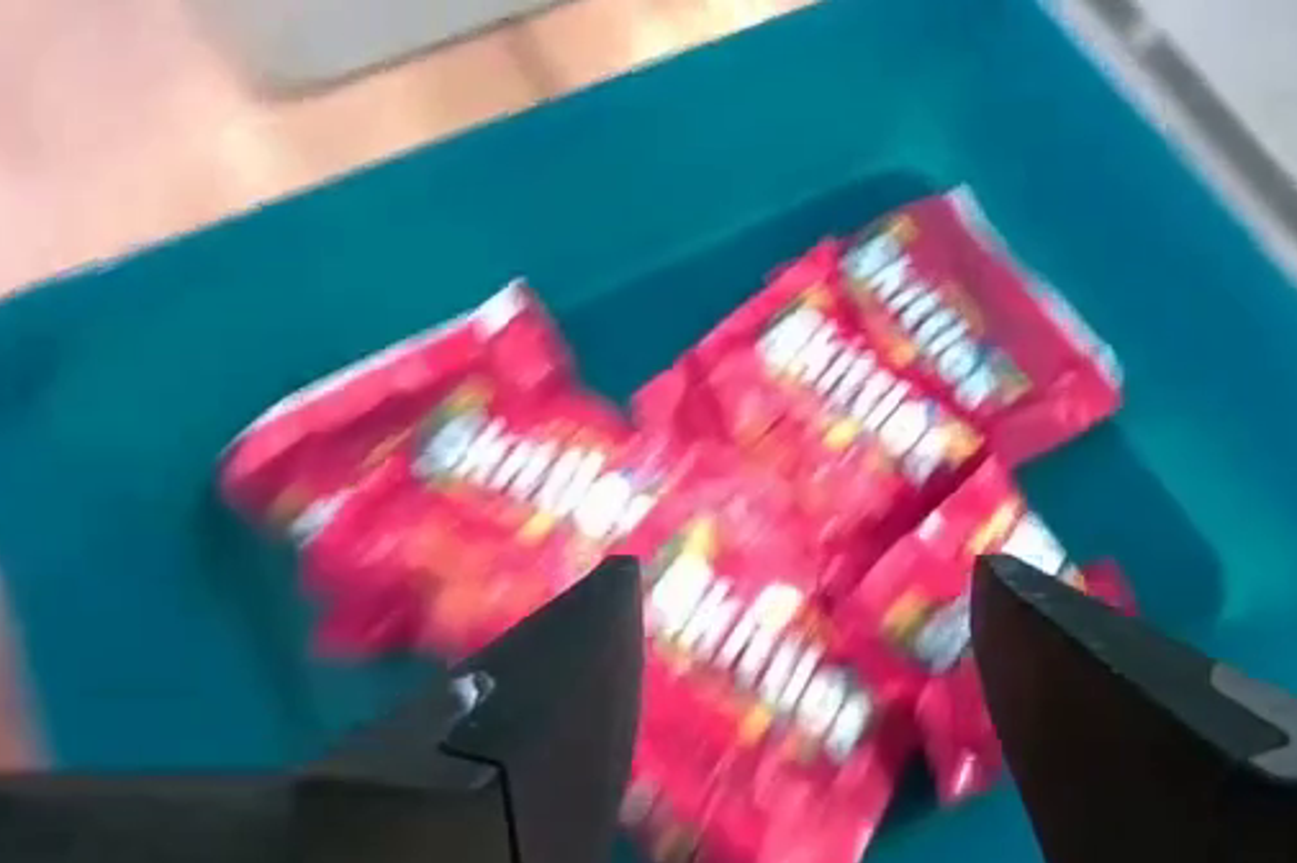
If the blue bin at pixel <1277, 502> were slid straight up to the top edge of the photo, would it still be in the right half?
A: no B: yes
B
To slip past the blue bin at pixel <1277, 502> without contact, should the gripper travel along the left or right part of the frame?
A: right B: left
B
